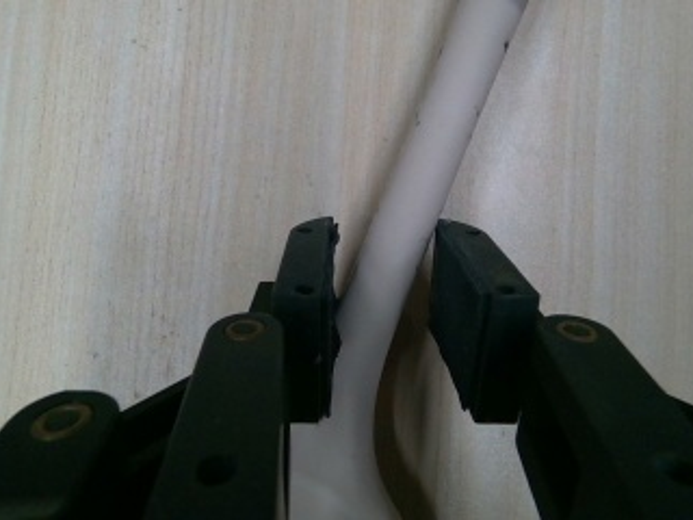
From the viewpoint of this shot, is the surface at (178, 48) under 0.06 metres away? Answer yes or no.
no

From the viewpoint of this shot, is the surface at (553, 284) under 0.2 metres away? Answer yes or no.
yes

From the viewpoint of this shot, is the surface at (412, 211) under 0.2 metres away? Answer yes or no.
yes

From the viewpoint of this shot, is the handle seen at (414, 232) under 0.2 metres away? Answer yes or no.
yes

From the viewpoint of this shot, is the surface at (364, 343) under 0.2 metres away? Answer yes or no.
yes

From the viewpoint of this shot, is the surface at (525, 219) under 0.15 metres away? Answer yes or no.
yes

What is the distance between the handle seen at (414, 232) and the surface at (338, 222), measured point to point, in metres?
0.029 metres

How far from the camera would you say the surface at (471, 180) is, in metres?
0.119 metres

